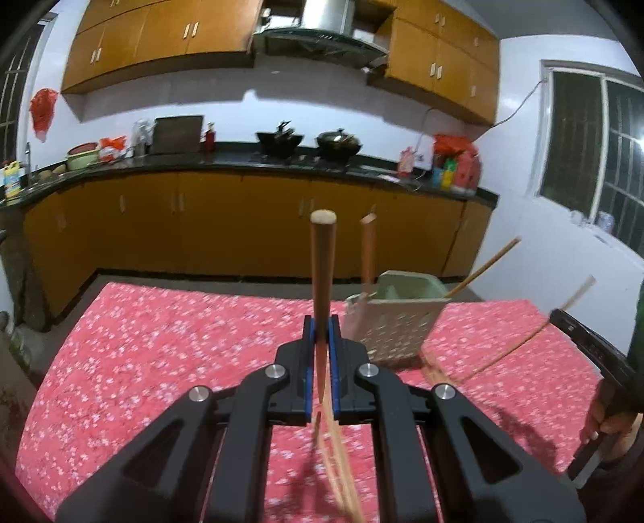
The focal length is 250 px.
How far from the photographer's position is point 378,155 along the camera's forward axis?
6.236 ft

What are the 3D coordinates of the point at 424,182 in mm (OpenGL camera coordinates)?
(805, 621, -1732)

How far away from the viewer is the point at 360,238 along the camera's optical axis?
1.60m

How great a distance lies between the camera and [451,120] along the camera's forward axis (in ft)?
6.04

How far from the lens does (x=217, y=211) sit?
131.9 cm

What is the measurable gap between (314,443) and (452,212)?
1811 mm

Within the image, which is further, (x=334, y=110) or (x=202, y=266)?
(x=334, y=110)

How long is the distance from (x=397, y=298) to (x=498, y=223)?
1936mm

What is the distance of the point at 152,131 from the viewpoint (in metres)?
1.37

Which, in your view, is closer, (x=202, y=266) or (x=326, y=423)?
(x=326, y=423)

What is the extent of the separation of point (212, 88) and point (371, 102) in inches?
49.66

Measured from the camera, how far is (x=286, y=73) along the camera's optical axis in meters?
1.45

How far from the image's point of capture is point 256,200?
1.34m

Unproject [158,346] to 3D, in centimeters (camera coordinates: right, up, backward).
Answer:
(-25.7, -13.3, -31.3)

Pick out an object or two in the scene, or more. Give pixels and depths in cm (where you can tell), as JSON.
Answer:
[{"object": "red flowered worktop", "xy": [162, 346], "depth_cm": 31.6}, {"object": "perforated utensil basket", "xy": [397, 322], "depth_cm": 30.4}, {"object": "chopstick", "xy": [323, 274]}]

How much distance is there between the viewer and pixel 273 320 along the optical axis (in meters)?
0.42

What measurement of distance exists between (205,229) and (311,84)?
52.28 inches

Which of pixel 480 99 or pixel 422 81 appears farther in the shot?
pixel 480 99
